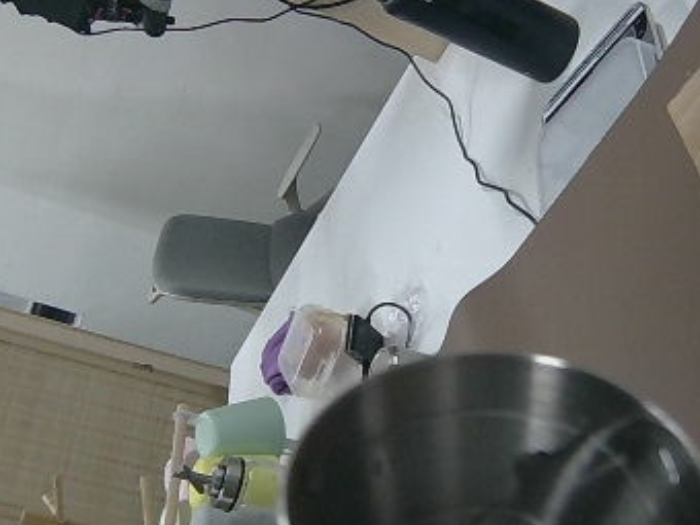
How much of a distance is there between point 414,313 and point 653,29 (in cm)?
42.2

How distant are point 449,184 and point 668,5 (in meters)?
0.356

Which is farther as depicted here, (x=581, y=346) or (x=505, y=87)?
(x=505, y=87)

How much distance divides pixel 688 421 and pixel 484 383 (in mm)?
285

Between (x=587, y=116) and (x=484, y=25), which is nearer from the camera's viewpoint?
(x=587, y=116)

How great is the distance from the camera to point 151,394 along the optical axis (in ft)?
7.334

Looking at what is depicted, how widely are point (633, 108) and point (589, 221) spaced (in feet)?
0.244

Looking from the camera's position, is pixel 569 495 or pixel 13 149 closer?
pixel 569 495

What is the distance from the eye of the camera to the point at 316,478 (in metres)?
0.192

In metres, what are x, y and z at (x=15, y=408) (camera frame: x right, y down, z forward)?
(-0.699, 0.305, 2.062)

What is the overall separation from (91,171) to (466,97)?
6.248ft

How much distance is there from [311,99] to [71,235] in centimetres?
84.6

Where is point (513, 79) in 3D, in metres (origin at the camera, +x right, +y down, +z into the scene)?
(0.173, -0.194, 0.998)

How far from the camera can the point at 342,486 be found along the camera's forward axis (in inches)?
7.83

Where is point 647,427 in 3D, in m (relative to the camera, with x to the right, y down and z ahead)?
(0.058, 0.032, 0.186)

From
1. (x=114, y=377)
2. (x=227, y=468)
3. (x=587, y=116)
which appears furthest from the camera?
(x=114, y=377)

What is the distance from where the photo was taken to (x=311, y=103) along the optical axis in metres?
2.710

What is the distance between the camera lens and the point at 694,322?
468 millimetres

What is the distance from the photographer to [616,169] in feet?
1.883

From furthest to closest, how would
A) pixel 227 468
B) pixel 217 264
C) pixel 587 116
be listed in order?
pixel 217 264, pixel 227 468, pixel 587 116

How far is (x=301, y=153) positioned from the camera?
7.418 ft

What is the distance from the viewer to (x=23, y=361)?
2146 mm

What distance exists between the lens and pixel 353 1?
1159 millimetres
